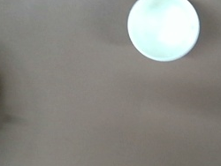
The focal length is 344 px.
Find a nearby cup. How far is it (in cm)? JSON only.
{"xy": [164, 26], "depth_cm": 39.1}
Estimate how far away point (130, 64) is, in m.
0.470
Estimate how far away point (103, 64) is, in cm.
47.1
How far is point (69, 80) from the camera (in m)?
0.477
